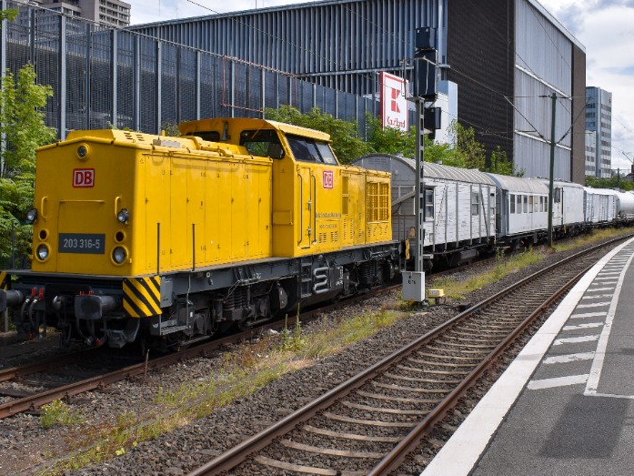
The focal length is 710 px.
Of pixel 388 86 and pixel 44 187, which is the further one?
pixel 388 86

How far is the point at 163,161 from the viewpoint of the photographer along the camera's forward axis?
9.98 meters

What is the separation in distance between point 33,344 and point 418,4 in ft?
184

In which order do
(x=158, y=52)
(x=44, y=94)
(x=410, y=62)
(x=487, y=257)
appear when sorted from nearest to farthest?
(x=44, y=94)
(x=158, y=52)
(x=487, y=257)
(x=410, y=62)

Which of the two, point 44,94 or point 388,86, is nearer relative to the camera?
point 44,94

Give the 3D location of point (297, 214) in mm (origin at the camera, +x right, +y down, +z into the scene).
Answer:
(-338, -424, 12745)

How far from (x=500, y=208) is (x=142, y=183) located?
20.4 m

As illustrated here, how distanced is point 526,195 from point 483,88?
33958 millimetres

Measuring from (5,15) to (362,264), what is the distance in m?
8.94

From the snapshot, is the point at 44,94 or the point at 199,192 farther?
the point at 44,94

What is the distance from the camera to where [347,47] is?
64.1 m

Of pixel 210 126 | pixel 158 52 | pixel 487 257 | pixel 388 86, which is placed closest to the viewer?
pixel 210 126

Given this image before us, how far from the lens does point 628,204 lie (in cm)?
6114

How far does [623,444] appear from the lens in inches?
250

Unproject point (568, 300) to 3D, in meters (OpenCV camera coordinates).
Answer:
(5.54, 1.38, 15.59)

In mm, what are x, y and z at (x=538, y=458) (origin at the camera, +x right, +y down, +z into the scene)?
(1899, 1882, 6061)

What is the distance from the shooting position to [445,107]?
51.1 metres

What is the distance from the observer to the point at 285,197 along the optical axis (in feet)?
41.5

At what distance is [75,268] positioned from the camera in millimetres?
10080

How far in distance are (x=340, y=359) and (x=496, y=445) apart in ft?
13.8

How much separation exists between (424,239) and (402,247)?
4.07 feet

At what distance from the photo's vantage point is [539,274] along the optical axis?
21.2 meters

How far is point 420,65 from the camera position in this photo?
1483cm
